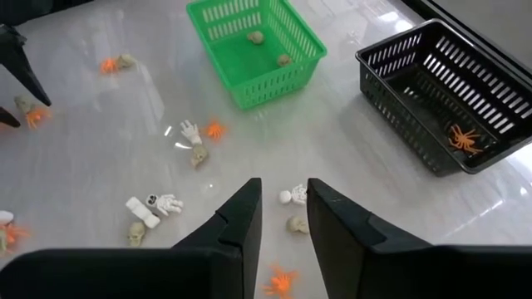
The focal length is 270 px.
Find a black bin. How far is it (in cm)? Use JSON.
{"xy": [438, 88], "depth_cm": 31.2}
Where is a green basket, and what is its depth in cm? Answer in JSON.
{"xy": [258, 81], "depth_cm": 27.1}
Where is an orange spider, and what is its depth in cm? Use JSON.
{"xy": [464, 142], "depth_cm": 27.5}
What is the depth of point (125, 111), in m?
0.327
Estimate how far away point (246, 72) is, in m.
0.344
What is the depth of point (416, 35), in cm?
29.7
